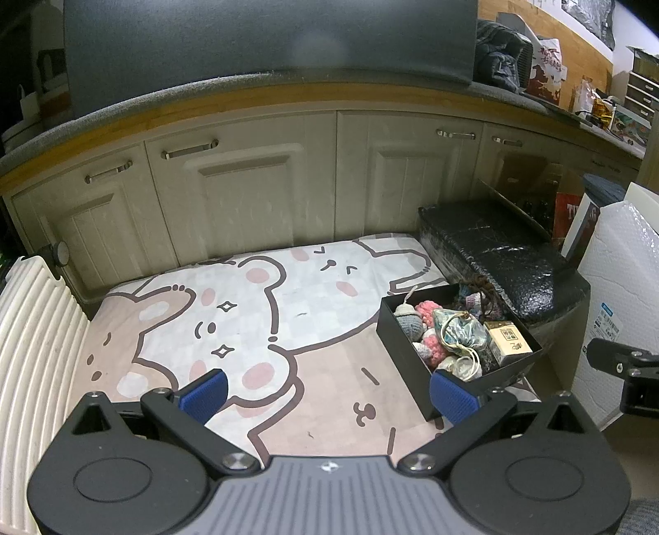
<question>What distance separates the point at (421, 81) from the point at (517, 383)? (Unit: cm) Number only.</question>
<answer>53.8</answer>
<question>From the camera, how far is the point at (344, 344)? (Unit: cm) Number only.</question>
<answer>45.3</answer>
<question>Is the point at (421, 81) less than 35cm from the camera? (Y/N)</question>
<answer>N</answer>
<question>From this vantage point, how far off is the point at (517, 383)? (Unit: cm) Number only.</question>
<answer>38.1</answer>
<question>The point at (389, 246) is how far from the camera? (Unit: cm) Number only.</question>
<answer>65.7</answer>
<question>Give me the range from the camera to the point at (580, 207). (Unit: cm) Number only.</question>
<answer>47.5</answer>
